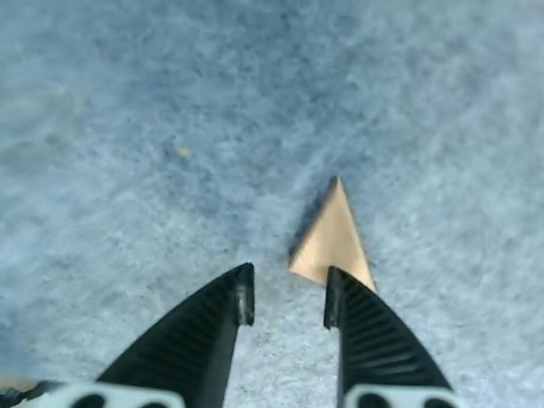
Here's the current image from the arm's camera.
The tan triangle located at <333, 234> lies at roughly 0.118m from the camera.
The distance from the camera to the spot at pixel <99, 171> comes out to 0.118m.
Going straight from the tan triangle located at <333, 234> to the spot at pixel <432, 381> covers 0.050m.
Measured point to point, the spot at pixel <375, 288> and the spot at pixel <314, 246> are 0.026m apart.
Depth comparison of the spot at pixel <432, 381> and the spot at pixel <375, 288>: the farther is the spot at pixel <375, 288>.
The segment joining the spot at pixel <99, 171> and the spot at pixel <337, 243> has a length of 0.077m.
